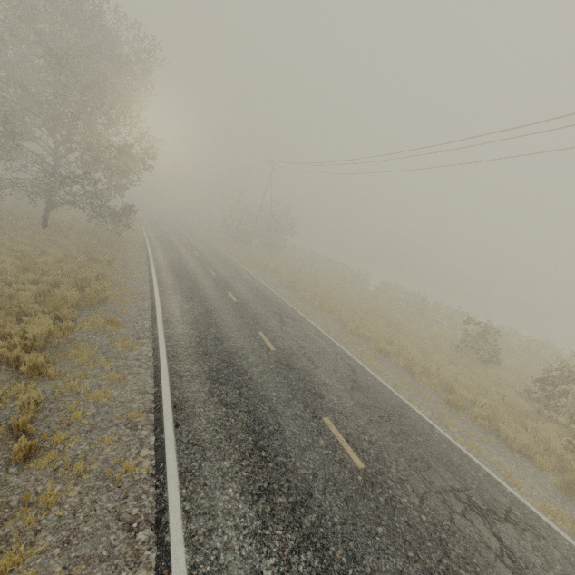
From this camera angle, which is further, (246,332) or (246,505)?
(246,332)

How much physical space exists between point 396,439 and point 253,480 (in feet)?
13.0

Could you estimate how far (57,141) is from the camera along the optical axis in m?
18.1

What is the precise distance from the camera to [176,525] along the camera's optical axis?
4.19 m

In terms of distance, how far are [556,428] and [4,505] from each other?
1374 cm

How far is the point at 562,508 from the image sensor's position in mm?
6789

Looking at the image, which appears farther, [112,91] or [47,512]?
[112,91]

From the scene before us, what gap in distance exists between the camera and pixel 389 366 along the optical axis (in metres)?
12.3

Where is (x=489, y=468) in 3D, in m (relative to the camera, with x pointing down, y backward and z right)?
(4.63, -7.44, 5.17)

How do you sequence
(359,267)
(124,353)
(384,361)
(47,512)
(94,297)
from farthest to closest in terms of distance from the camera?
(359,267) → (384,361) → (94,297) → (124,353) → (47,512)

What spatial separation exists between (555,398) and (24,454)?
647 inches

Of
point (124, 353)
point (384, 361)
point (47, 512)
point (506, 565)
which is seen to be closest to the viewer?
point (47, 512)

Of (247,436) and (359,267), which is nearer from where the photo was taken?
(247,436)

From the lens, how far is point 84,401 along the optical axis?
6.19 m

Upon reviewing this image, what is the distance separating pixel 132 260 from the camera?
59.3 ft

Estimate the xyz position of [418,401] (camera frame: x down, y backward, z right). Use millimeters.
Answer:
(3922, -10017, 4521)

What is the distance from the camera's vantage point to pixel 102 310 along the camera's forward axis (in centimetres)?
1041

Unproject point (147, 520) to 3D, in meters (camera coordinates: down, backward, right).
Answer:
(3.42, -4.28, -2.06)

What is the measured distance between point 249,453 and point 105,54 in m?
22.0

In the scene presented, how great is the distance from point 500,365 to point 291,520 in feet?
50.7

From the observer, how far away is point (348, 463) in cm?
601

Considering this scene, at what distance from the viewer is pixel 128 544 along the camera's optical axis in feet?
13.0

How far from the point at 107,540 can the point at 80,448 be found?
5.90ft
